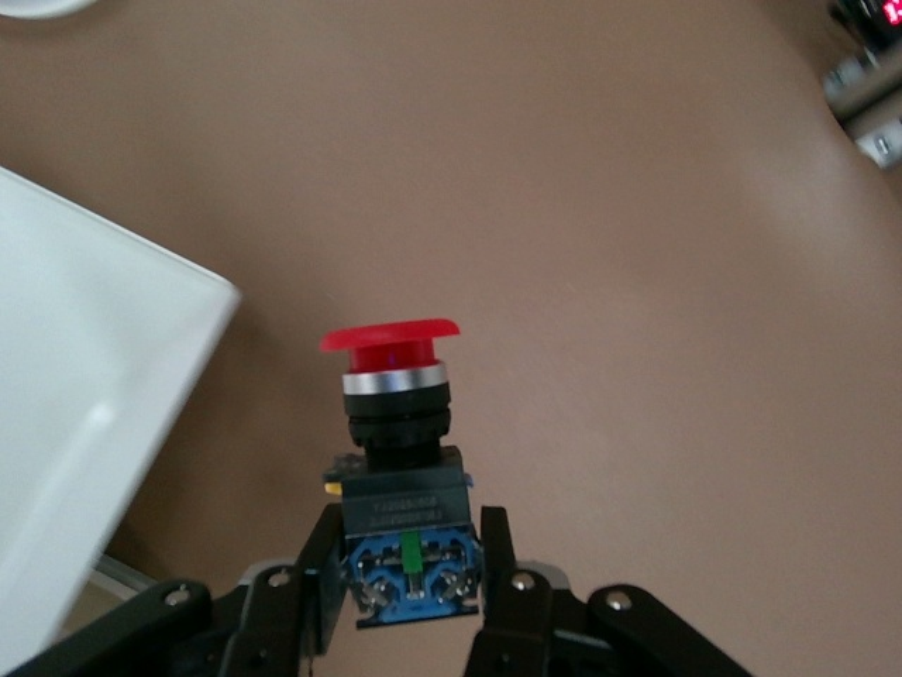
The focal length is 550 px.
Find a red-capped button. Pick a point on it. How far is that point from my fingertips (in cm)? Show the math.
Where the fingertips would meet: pixel (418, 539), depth ≈ 16.4 cm
Red-capped button: pixel (389, 346), depth ≈ 14.2 cm
Forward = object depth − fingertip depth = 14.2 − 16.4 = -2.2 cm
Right of the fingertips ≈ -0.6 cm
Down from the fingertips ≈ -5.8 cm
Straight-line distance = √(forward² + right² + down²) = √((-2.2)² + (-0.6)² + (-5.8)²) = 6.2 cm
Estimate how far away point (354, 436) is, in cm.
14.4
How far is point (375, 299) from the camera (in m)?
0.37
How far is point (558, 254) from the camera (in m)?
0.38
